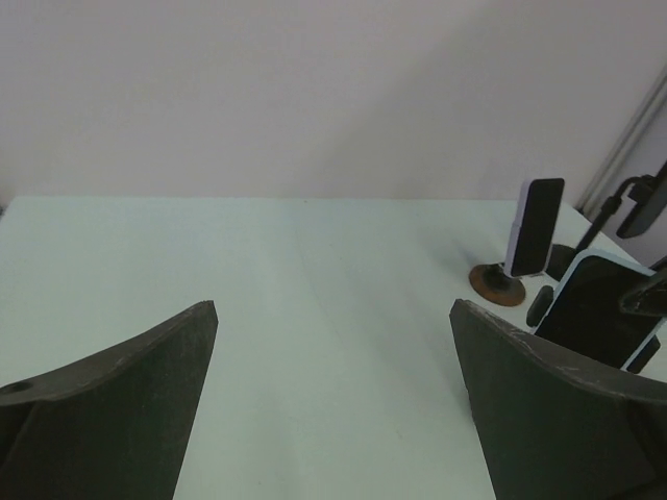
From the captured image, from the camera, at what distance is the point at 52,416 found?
6.5 centimetres

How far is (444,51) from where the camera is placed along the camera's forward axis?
647 mm

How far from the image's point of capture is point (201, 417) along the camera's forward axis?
40.9 cm

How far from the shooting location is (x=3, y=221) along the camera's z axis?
0.569 meters

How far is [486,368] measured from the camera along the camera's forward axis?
0.113 meters

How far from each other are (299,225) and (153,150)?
25.6 centimetres

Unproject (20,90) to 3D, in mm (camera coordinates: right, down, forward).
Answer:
(-419, -216, 534)

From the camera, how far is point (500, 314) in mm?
608

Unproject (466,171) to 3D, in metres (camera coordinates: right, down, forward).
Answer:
(0.262, -0.166, 0.823)

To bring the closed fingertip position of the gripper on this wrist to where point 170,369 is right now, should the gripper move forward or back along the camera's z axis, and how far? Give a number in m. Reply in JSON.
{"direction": "back", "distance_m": 0.039}

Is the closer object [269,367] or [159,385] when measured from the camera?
[159,385]

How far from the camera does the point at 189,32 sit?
0.540 m

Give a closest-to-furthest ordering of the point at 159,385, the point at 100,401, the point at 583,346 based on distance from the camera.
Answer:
the point at 100,401
the point at 159,385
the point at 583,346

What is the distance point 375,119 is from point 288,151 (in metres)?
0.159

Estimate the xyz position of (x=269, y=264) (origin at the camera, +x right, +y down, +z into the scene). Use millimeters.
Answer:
(-100, 16, 601)

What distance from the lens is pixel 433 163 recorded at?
788 mm

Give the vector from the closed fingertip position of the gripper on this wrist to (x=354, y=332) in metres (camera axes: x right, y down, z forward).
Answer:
(0.025, 0.085, 0.380)

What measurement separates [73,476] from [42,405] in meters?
0.017

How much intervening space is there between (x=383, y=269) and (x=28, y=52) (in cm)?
55.4

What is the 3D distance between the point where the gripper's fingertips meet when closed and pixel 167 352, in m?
0.061

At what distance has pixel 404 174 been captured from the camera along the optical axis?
789 millimetres

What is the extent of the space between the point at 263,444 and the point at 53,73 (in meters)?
0.538

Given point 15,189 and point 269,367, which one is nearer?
point 269,367

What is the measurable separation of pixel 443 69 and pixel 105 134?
53.7 centimetres

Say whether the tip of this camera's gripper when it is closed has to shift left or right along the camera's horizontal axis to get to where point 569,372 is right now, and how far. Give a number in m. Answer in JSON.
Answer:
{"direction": "right", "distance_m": 0.048}

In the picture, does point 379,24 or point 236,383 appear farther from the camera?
point 379,24

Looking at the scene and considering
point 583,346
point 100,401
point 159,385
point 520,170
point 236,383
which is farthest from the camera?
point 520,170
